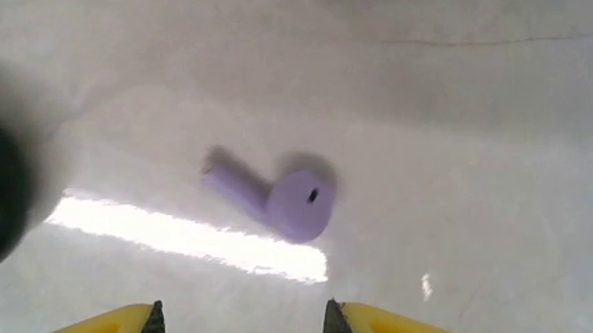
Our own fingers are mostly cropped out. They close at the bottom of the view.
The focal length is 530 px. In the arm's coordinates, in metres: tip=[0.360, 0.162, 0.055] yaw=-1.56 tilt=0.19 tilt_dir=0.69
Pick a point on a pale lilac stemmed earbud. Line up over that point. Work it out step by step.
Pale lilac stemmed earbud: at (276, 199)
Going straight down, the gripper lands at: (264, 212)
Error right in the picture ≈ 0.003 m
Error up in the picture ≈ 0.004 m
Picture right, in the arm's axes = (cos(yaw), sin(yaw)) = (cos(-1.56), sin(-1.56)) = (0.011, -1.000)
Picture up, in the arm's axes = (-sin(yaw), cos(yaw)) = (1.000, 0.011)
Move = error right × picture right + error up × picture up = 0.003 × (0.011, -1.000) + 0.004 × (1.000, 0.011) = (0.004, -0.003) m
Goal = tip + move = (0.360, 0.162) + (0.004, -0.003) = (0.364, 0.159) m
Distance to move = √(0.004² + (-0.003)²) = 0.005 m
Lined up before moving (within 0.02 m)? 0.005 < 0.02, so yes
